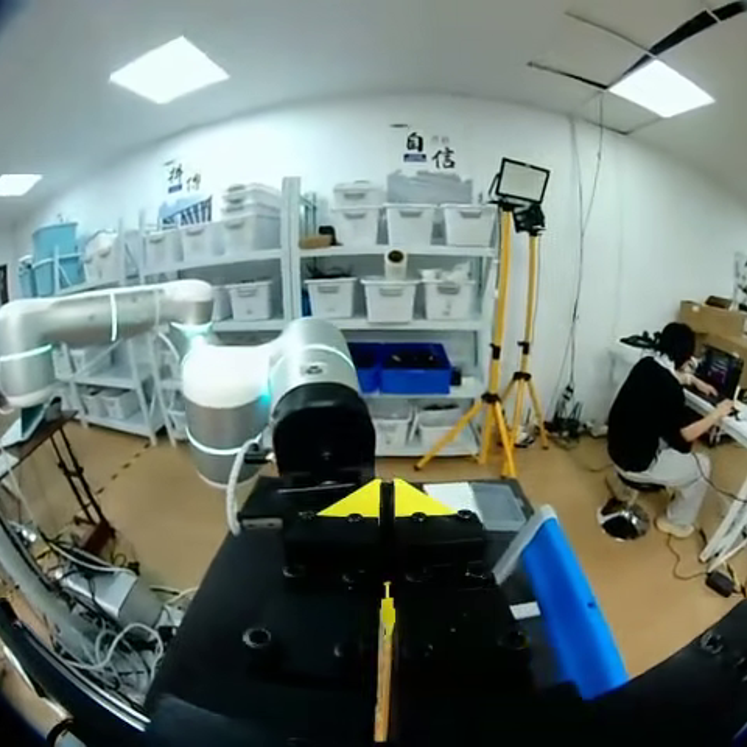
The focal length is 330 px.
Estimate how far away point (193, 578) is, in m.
1.11
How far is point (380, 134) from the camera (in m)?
1.95
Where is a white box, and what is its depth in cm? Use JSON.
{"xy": [332, 294], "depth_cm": 181.1}
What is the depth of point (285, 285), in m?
1.77
